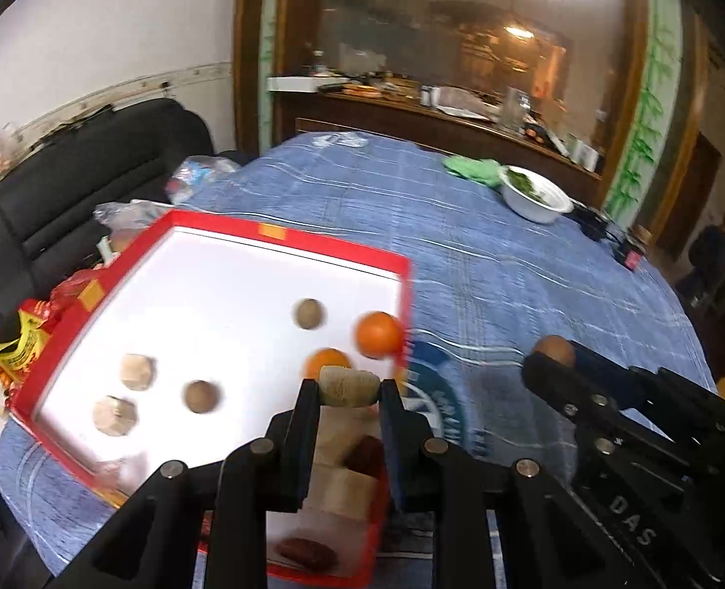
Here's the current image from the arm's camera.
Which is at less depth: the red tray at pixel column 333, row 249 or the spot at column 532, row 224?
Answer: The nearer one is the red tray at pixel column 333, row 249.
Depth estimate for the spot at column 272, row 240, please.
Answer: About 28.4cm.
